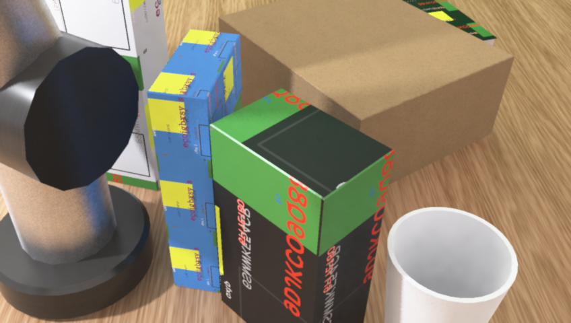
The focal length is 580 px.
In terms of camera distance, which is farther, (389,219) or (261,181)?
(389,219)

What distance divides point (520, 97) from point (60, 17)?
508mm

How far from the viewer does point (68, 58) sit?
1.070 feet

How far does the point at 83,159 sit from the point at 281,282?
0.146 m

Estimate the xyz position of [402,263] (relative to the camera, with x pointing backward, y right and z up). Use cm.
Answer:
(-39.1, 7.9, -6.8)

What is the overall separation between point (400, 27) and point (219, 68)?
0.993 ft

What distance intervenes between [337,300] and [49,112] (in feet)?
0.676

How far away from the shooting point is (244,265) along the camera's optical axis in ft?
1.281

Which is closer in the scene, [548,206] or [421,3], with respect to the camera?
[548,206]

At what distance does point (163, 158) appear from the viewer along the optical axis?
0.374 m

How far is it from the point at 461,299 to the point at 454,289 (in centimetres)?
8.7

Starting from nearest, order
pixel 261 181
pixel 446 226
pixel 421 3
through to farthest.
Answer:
1. pixel 261 181
2. pixel 446 226
3. pixel 421 3

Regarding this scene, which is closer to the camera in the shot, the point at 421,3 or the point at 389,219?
the point at 389,219

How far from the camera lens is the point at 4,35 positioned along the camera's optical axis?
0.305 m

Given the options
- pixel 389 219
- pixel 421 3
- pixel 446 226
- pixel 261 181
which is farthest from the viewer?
pixel 421 3

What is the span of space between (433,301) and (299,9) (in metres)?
0.401

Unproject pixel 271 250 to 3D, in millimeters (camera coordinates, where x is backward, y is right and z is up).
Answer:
(-355, -9, -54)

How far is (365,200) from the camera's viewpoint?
1.081 feet

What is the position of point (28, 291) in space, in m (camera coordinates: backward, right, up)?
(-0.408, -0.180, -0.091)

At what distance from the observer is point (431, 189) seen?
1.812ft

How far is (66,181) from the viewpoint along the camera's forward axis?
0.358 m

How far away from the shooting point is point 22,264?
423mm

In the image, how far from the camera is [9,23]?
304mm
